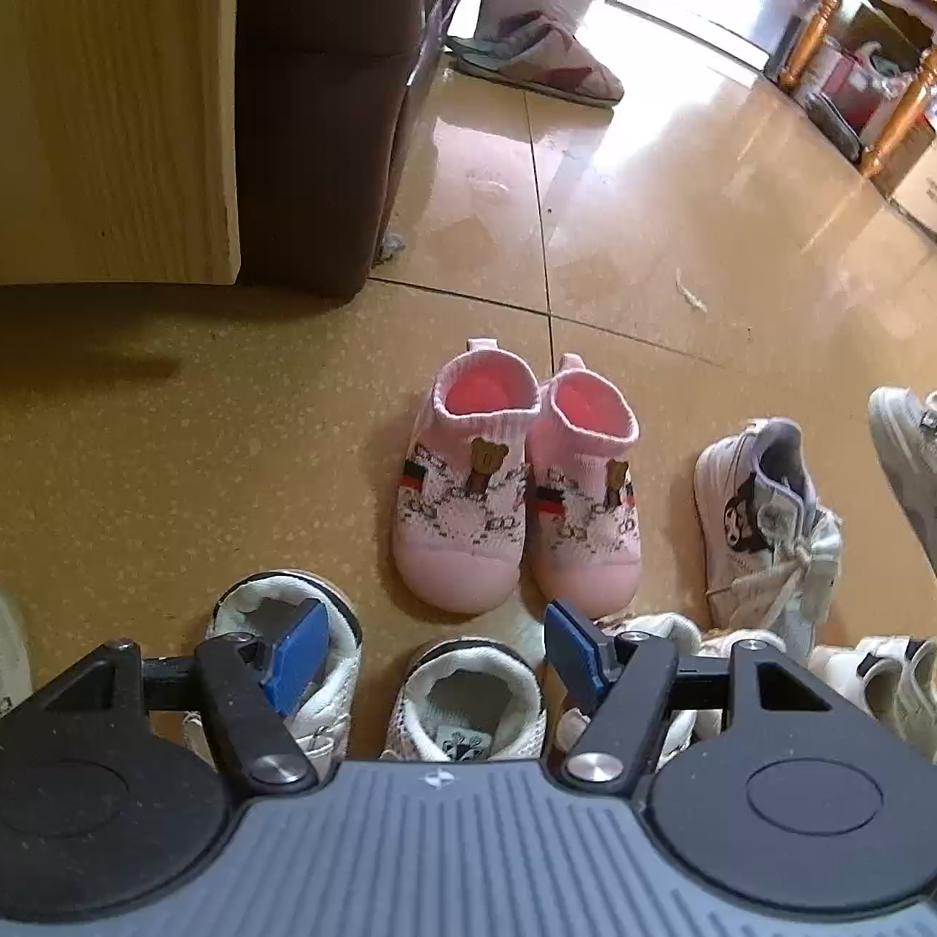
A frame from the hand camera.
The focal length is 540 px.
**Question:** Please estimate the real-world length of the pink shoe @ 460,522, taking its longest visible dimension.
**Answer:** 136 mm.

